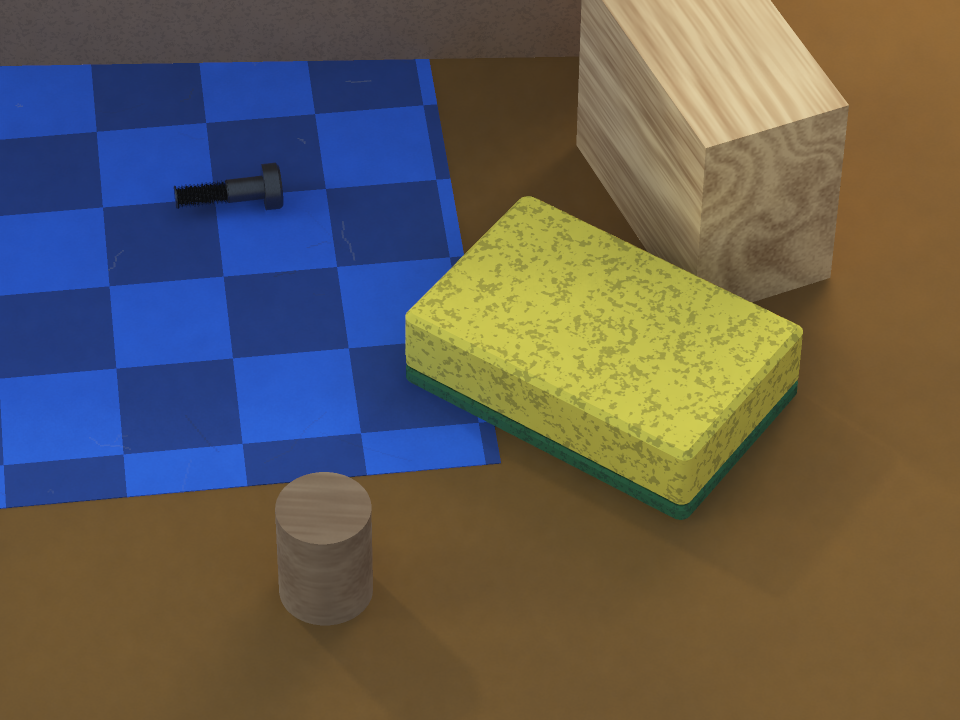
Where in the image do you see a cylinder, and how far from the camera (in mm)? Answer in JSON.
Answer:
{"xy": [324, 548], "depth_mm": 1060}

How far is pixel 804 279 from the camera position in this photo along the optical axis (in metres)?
1.18

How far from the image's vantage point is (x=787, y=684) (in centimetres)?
107.1

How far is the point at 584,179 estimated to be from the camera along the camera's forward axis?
1217 mm

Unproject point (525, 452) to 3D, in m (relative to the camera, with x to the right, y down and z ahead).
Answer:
(0.014, 0.028, 1.133)

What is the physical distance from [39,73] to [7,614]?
0.24 metres

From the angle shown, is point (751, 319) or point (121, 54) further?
point (121, 54)

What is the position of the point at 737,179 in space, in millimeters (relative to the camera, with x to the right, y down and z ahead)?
(79, -56, 1135)

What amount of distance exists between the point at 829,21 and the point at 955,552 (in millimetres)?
242

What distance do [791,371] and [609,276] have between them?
0.208 ft

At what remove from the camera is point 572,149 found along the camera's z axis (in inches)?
48.32

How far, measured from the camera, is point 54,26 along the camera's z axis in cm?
124.1

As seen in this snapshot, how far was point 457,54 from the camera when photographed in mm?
1256

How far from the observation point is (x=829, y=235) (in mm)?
1172

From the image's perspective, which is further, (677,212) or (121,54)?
(121,54)

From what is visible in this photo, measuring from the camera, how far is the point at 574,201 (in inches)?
47.64

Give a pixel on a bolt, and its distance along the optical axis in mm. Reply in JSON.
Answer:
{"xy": [236, 190], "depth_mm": 1197}

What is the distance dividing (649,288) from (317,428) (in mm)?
111

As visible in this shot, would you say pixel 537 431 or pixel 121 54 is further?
pixel 121 54
